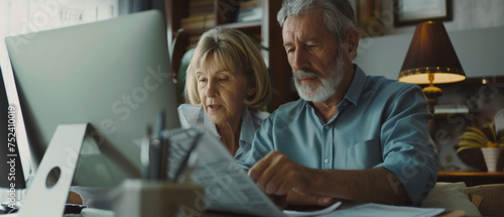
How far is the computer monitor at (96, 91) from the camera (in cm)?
73.3
